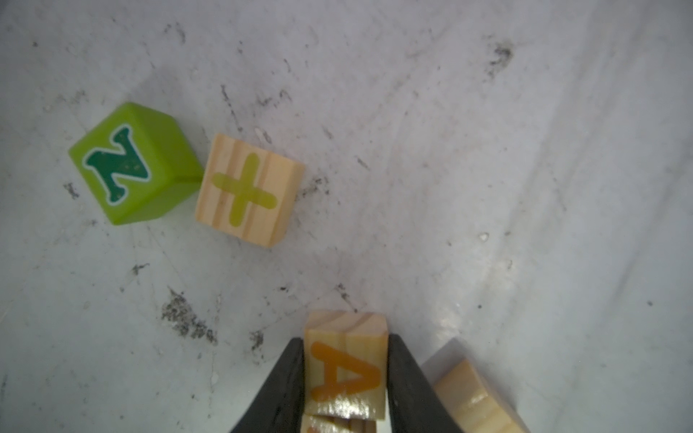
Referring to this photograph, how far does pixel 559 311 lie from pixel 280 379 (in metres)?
0.101

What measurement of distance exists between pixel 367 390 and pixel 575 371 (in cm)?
7.9

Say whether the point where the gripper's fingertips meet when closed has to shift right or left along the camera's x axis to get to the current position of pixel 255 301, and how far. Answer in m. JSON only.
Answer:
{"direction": "left", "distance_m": 0.037}

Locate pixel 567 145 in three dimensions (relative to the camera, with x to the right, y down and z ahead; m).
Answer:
(0.079, -0.021, 0.085)

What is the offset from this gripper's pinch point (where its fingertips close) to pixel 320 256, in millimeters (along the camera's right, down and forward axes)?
(-9, -34, 2)

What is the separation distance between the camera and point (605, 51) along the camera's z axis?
0.081 metres

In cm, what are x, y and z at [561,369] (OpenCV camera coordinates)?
(8.3, 5.6, 9.2)

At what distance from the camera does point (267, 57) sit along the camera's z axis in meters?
0.092

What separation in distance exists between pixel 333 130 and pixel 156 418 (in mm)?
145

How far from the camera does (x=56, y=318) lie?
113mm

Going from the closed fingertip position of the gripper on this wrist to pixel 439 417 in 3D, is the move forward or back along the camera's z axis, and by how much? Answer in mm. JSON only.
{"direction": "back", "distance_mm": 36}

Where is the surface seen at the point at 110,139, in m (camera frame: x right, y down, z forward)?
(-0.077, -0.022, 0.080)

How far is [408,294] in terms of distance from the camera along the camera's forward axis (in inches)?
3.74

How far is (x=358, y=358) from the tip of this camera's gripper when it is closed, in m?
0.013

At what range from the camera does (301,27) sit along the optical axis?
0.294 feet

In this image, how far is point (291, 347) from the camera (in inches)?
3.42

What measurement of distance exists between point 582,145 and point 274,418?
0.408 feet

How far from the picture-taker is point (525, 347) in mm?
92

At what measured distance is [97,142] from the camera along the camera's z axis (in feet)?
0.265

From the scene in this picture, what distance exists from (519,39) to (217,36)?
4.30 inches

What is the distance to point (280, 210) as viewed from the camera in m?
0.082

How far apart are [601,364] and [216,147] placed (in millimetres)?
157
